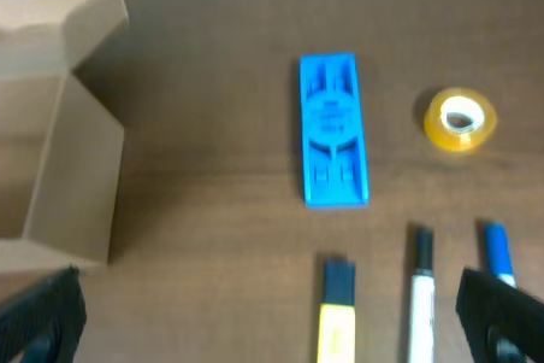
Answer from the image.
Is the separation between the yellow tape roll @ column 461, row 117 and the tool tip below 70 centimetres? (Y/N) Y.
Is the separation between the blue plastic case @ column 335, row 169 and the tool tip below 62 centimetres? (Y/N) Y.
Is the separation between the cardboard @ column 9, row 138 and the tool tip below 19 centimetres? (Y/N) N.
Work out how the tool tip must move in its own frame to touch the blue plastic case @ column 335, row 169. Right: 5.1 centimetres / down: 8.9 centimetres / forward: 22.8 centimetres.
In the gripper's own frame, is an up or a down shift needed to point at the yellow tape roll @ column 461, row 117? Down.
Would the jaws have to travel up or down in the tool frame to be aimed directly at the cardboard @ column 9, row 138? Down.
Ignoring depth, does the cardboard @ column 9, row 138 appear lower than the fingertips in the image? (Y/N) N.
